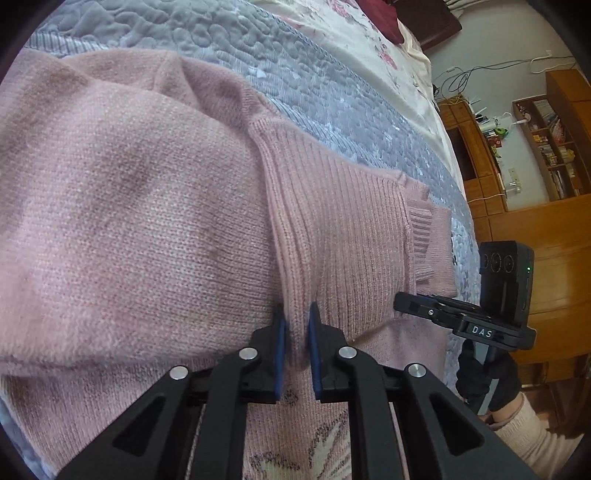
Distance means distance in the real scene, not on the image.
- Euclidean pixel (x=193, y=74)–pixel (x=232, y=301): 143 mm
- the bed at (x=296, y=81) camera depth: 193 mm
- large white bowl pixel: no large white bowl in this image
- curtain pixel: no curtain in this image
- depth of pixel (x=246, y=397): 65 mm
